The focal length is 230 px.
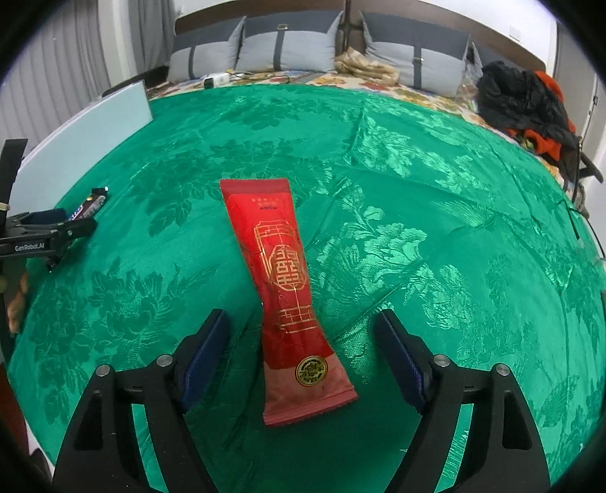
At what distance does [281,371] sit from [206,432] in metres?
0.053

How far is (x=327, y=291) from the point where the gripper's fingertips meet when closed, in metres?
0.020

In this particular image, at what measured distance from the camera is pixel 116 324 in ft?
0.371

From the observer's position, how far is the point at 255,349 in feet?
0.361

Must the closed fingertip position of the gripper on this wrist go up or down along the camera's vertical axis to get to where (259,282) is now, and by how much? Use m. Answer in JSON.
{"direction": "up", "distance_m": 0.022}

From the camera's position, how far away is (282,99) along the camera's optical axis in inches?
14.29

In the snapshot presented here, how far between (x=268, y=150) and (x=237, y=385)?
0.219 meters

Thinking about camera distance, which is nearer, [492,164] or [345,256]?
[345,256]

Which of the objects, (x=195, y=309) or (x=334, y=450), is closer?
(x=334, y=450)

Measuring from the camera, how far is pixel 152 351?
105mm

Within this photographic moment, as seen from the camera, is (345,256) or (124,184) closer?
(345,256)

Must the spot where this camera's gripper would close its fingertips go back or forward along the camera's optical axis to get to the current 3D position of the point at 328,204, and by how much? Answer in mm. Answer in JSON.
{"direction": "forward", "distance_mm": 46}

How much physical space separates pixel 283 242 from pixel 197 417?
98 millimetres

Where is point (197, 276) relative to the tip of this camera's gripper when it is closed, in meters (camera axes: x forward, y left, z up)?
(0.008, 0.066, 0.021)

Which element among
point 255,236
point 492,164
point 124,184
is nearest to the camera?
point 255,236

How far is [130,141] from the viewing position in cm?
31.0

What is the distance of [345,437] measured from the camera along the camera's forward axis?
0.082 m

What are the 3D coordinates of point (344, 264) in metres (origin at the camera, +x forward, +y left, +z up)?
(0.141, -0.027, -0.008)

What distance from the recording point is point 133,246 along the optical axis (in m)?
0.154

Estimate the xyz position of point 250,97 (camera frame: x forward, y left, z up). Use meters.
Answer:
(0.385, 0.100, 0.305)

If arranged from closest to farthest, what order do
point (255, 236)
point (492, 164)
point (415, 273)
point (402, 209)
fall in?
1. point (255, 236)
2. point (415, 273)
3. point (402, 209)
4. point (492, 164)

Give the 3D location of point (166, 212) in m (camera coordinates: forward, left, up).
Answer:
(0.176, 0.116, 0.034)

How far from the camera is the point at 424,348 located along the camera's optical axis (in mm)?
76

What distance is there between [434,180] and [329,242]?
0.467 ft

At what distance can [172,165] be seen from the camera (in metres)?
0.229

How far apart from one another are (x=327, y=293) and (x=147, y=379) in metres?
0.100

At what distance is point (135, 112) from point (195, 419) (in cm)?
51.2
